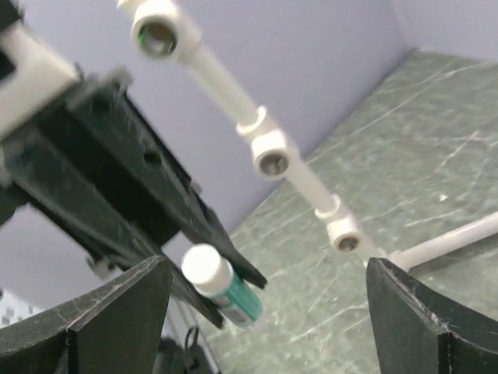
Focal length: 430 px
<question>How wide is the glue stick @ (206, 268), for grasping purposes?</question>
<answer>0.7 inches</answer>
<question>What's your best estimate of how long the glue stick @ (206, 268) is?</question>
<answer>1.9 inches</answer>
